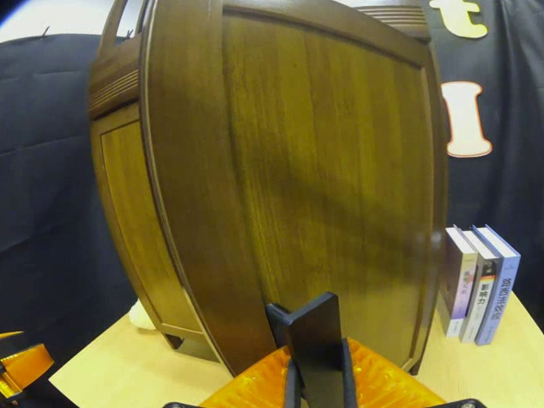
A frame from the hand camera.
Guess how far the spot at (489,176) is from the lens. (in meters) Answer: ~0.720 m
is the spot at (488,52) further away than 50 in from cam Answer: no
